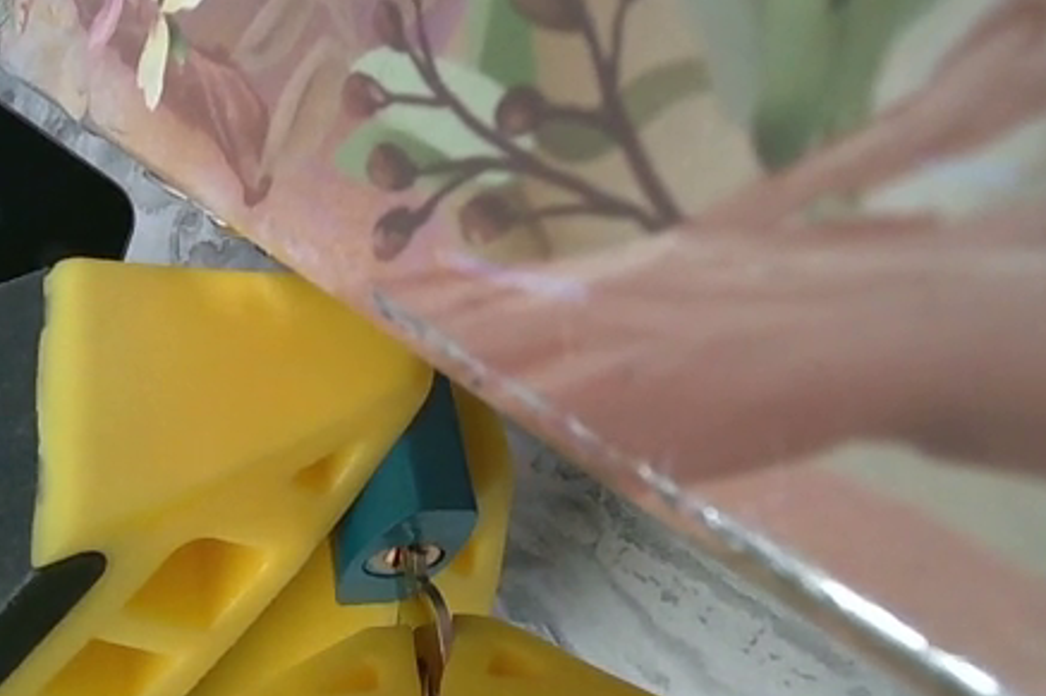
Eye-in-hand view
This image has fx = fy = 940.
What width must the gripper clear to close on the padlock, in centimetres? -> 1.2 cm
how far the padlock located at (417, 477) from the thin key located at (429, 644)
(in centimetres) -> 1.5 cm
